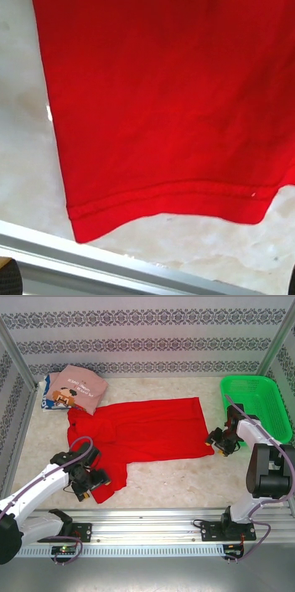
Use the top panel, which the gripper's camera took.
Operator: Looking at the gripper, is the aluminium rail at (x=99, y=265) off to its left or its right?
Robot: left
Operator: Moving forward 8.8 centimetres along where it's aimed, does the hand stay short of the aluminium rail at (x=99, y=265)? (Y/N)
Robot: N.
